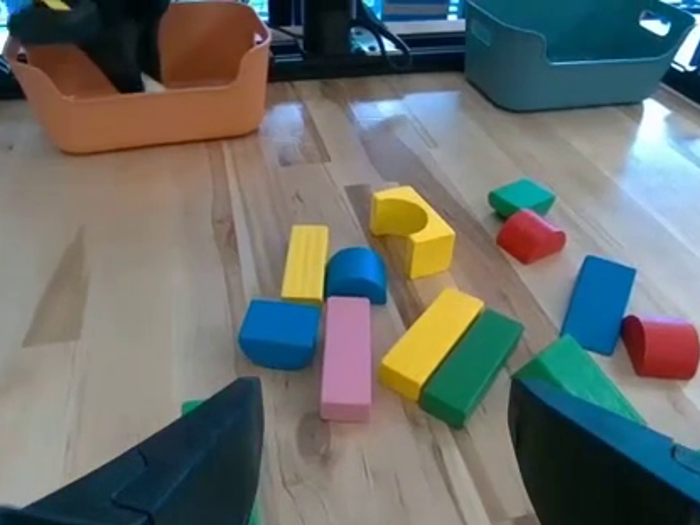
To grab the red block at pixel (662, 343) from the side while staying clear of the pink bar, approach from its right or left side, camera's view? Right
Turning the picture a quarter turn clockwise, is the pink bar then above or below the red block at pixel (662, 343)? Above
